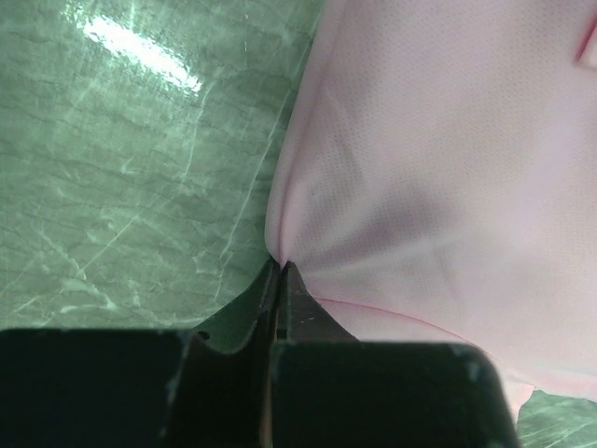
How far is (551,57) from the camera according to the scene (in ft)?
0.357

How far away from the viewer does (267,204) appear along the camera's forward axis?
0.135 m

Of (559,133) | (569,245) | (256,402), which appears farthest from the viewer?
(569,245)

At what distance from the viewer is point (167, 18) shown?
9.8 cm

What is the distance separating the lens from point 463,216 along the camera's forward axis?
13.9 cm

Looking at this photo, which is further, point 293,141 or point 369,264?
point 369,264

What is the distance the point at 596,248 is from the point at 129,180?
0.613ft

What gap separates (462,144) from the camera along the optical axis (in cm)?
12.3

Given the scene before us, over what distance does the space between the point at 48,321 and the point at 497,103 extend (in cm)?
19.9

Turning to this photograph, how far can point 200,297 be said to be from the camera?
15.9cm

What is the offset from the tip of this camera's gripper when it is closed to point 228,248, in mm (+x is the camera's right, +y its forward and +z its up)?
(-21, -4, 9)

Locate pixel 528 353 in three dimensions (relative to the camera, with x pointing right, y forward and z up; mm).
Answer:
(121, 189, -66)

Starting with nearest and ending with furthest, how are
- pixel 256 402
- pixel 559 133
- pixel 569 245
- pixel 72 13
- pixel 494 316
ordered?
pixel 256 402 < pixel 72 13 < pixel 559 133 < pixel 569 245 < pixel 494 316

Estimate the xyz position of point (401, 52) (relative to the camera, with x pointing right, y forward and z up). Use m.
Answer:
(0.030, 0.106, 0.051)

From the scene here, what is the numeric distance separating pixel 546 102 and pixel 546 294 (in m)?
0.094

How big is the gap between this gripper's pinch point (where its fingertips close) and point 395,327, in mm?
65

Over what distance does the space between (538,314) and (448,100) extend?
0.400ft

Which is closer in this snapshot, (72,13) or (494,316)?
(72,13)

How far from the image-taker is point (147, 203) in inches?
5.14

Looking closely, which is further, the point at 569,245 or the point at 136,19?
the point at 569,245

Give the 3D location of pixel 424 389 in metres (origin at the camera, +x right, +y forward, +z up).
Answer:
(0.011, 0.031, -0.014)

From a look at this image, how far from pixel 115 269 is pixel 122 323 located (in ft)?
0.109

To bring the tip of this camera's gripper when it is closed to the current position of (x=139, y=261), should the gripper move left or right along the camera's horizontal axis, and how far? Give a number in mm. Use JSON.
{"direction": "left", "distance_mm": 57}

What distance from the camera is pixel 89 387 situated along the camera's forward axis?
0.101 feet

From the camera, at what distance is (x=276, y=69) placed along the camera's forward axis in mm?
108

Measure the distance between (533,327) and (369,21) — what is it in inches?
6.46

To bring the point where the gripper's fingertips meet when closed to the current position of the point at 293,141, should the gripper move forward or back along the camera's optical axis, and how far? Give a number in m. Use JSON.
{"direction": "back", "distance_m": 0.029}
